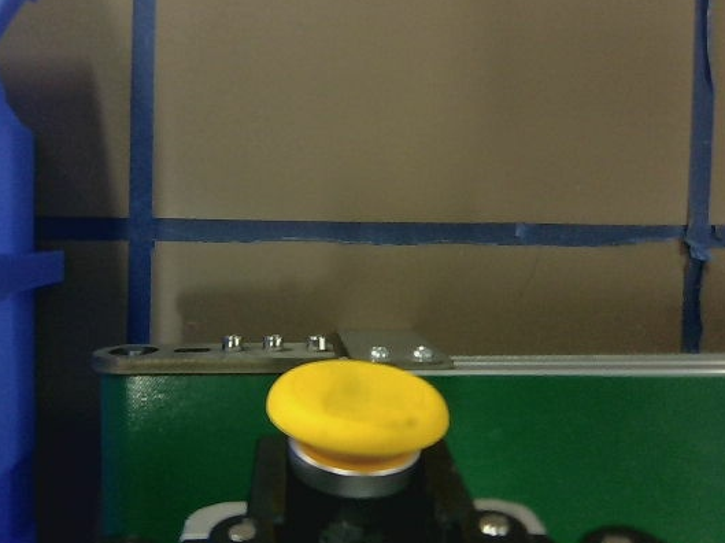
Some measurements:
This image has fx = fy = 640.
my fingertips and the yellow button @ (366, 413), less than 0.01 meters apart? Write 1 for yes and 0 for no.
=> 0
